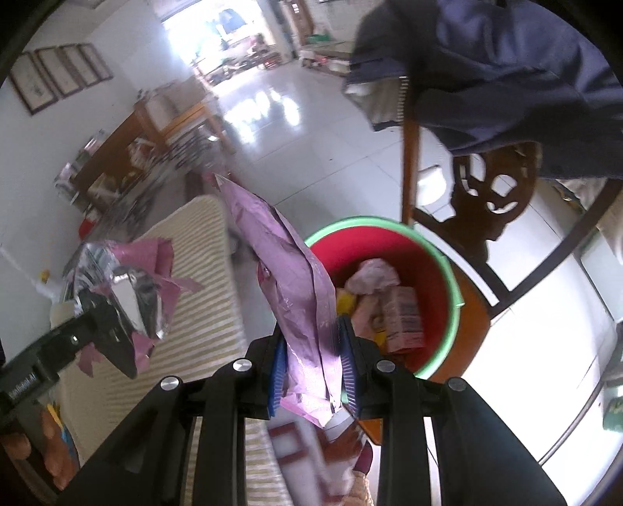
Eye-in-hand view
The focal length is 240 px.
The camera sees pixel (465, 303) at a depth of 47.1cm.
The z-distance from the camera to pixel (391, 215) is 114.0cm.
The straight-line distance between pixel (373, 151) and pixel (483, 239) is 123.4cm.
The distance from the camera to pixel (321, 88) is 220.1cm.
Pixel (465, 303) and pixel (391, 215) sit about 74.7cm from each other.
